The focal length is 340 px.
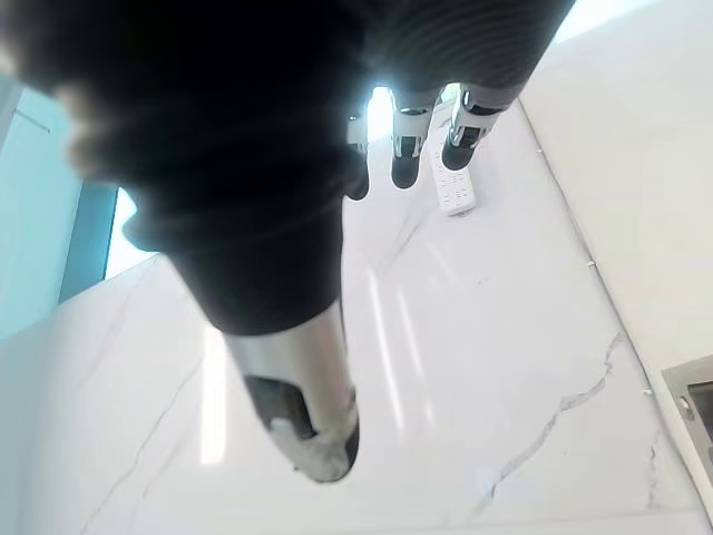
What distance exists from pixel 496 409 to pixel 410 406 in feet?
0.51

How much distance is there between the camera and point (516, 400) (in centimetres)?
57.4

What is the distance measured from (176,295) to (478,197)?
2.979ft

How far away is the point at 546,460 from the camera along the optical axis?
20.84 inches

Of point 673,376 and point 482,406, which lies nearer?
point 673,376

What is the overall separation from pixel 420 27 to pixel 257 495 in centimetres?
85.7

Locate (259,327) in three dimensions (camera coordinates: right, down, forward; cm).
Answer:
(-1.4, 0.7, 5.4)

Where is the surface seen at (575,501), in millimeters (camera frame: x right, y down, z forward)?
(341, 328, 497)

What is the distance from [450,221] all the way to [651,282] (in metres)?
0.35

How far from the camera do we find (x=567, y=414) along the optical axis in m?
0.53

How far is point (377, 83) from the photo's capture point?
2.64 inches

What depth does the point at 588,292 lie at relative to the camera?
0.57 metres

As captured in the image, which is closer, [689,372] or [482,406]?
[689,372]

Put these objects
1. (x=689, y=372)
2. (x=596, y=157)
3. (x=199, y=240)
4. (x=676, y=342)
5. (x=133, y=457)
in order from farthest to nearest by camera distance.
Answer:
(x=133, y=457), (x=596, y=157), (x=676, y=342), (x=689, y=372), (x=199, y=240)

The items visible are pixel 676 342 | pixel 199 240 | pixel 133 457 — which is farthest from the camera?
pixel 133 457

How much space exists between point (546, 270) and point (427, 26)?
2.139ft

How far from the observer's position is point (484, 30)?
6.5 centimetres

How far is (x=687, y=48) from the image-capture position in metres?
0.61

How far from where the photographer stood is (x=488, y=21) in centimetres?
6.3

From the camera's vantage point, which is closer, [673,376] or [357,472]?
[673,376]

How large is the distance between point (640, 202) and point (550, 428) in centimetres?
41.4

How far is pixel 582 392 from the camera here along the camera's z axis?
0.53 m

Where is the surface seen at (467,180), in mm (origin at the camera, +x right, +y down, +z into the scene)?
(266, -220, 741)
